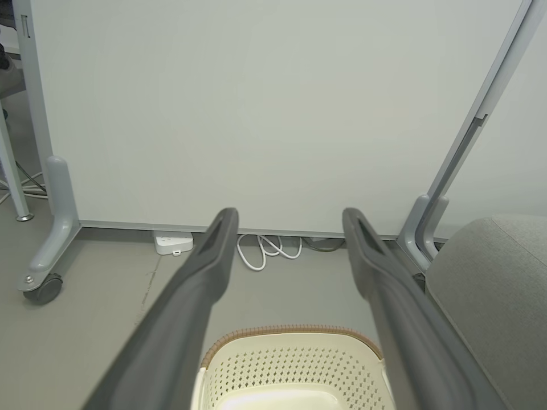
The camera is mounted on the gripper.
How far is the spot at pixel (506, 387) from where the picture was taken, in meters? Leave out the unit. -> 0.425
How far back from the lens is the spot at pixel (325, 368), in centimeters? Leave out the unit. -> 50.6
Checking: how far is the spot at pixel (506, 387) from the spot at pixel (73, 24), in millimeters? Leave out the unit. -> 981
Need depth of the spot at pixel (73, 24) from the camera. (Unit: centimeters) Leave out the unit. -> 49.6
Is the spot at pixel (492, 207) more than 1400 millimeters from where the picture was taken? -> No.
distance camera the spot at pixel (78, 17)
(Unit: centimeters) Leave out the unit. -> 49.2
